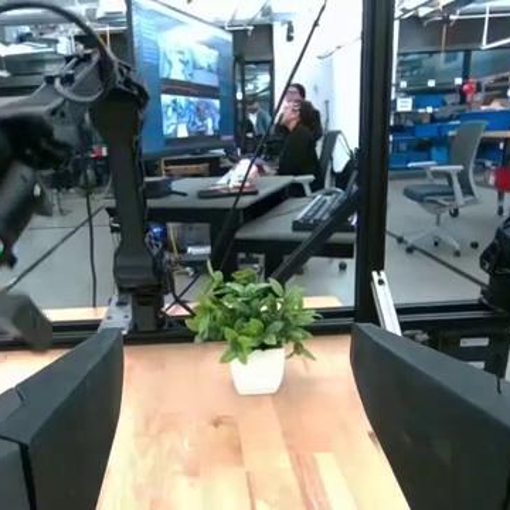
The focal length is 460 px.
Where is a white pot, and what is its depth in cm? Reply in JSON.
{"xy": [255, 376], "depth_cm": 58.3}
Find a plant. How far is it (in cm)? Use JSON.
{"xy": [252, 313], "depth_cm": 55.5}
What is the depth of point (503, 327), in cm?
73.0
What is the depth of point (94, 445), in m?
0.083
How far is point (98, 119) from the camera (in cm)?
62.0
